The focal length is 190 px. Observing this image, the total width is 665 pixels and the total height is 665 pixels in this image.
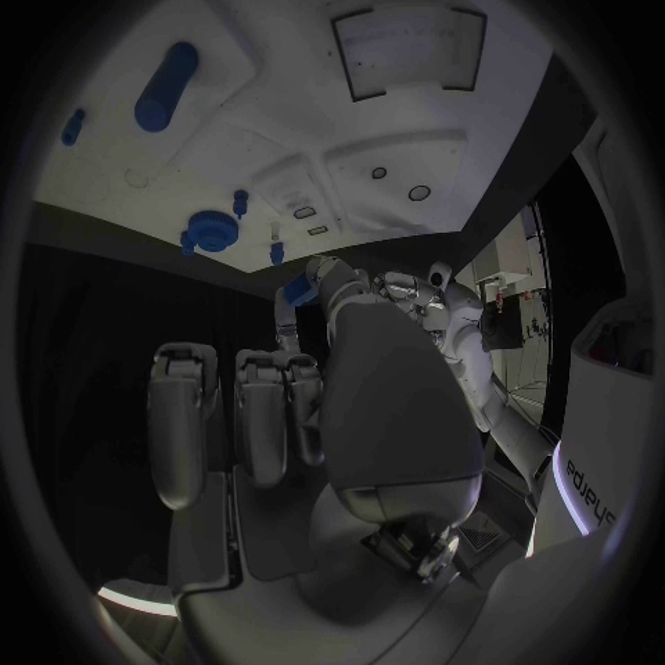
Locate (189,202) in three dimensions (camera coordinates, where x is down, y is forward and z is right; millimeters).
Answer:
(-104, 139, -139)

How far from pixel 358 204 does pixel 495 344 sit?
1.81 meters

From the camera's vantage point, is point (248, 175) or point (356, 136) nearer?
point (356, 136)

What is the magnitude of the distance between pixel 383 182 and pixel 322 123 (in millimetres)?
72

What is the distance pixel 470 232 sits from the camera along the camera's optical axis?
0.750 feet

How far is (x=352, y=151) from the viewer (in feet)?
0.38

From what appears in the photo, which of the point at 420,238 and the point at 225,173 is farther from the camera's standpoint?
the point at 420,238

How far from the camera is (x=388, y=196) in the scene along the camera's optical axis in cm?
16.2

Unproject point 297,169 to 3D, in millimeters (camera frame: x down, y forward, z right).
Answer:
(-109, 133, -26)

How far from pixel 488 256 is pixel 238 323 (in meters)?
1.78

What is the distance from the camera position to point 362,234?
24.8 centimetres

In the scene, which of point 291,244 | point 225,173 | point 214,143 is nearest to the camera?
point 214,143

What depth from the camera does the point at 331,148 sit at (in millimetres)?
118

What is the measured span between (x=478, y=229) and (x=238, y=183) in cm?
32.8

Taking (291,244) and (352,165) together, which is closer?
(352,165)

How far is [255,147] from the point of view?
0.352 ft

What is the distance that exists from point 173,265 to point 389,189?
35.9cm

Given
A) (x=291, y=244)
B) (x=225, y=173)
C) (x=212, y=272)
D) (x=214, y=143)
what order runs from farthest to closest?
1. (x=212, y=272)
2. (x=291, y=244)
3. (x=225, y=173)
4. (x=214, y=143)

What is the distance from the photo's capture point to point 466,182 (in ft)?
0.43

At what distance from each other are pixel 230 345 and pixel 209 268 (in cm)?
47.8

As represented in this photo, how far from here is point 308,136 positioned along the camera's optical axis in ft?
0.35

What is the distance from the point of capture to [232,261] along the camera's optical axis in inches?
11.43

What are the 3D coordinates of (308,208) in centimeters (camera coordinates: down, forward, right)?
(-10.5, 18.0, -2.1)
